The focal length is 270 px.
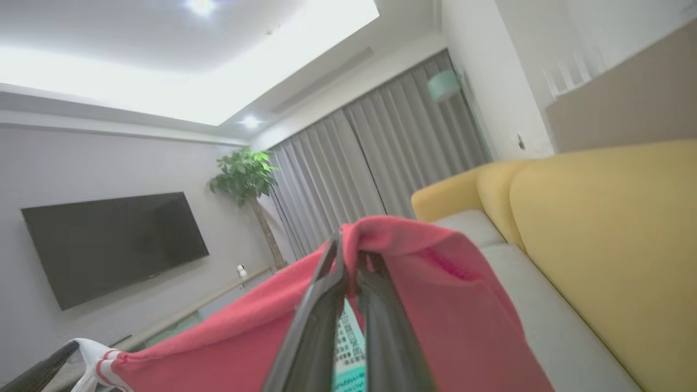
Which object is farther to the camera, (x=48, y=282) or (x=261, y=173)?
(x=261, y=173)

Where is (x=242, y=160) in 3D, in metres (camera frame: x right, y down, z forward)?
(-1.299, -0.696, 3.281)

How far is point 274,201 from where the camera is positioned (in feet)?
13.902

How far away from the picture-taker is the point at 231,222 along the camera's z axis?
329.9 cm

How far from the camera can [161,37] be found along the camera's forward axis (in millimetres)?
2041

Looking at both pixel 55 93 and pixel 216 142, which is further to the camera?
pixel 216 142

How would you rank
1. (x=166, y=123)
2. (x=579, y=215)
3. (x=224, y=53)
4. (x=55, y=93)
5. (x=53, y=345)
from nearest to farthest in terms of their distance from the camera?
(x=579, y=215)
(x=53, y=345)
(x=55, y=93)
(x=224, y=53)
(x=166, y=123)

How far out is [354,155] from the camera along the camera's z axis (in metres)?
3.792

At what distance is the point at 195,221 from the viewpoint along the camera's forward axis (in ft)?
9.118

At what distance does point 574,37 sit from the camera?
1240 mm

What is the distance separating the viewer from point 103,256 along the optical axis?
1.988 m

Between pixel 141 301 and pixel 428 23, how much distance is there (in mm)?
4066

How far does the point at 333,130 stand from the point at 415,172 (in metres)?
1.299

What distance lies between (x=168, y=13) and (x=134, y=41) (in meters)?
0.387

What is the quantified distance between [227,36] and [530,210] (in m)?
2.669

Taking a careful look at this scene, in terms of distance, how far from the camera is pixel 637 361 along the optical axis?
44.3 cm

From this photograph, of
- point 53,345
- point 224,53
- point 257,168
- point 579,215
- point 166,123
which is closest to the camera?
point 579,215

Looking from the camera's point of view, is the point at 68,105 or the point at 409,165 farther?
the point at 409,165

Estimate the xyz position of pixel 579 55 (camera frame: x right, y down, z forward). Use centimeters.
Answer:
(108.7, -76.1, 120.2)

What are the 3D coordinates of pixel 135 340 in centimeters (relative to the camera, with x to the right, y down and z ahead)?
(-152.3, 87.7, 186.1)

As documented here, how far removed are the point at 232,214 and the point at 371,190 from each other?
1868mm

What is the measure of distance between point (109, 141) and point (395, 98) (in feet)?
10.298

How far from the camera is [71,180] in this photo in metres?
2.003
